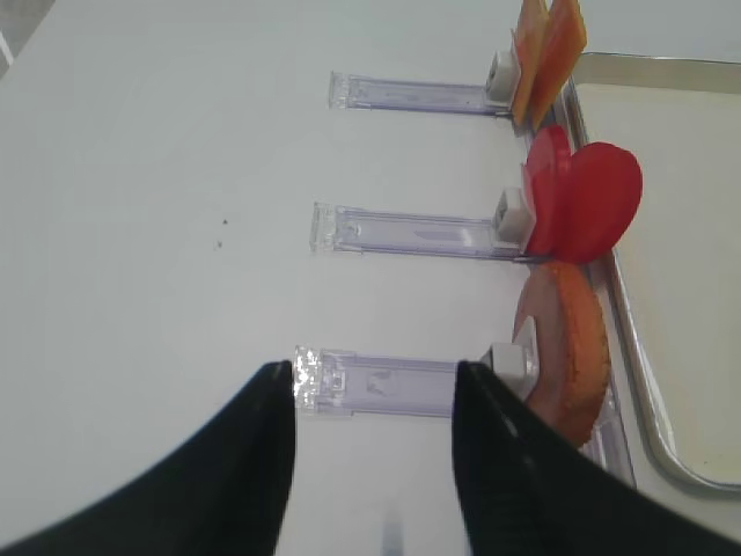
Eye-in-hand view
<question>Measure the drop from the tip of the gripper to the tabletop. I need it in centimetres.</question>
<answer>20.0</answer>
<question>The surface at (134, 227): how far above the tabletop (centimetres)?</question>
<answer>0.0</answer>
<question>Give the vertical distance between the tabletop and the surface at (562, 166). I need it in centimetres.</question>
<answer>7.6</answer>
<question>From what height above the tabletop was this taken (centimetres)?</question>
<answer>31.5</answer>
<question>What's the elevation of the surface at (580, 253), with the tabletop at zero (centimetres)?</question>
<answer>3.8</answer>
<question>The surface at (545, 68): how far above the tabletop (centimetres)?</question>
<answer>5.0</answer>
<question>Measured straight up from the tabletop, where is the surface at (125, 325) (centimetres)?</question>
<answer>0.0</answer>
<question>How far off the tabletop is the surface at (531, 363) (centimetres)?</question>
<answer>5.2</answer>
